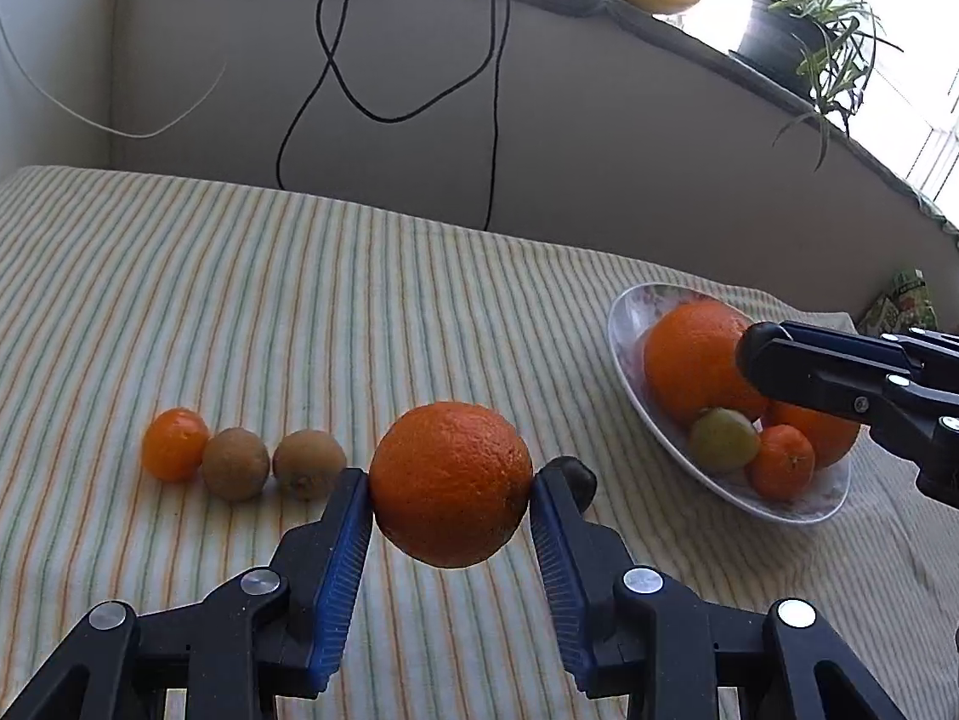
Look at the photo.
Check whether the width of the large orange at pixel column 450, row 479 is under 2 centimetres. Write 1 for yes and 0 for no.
0
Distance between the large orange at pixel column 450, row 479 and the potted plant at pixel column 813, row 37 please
roughly 63.4 centimetres
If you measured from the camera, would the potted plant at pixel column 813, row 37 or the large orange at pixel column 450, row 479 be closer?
the large orange
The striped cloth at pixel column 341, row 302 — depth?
roughly 26.0 centimetres
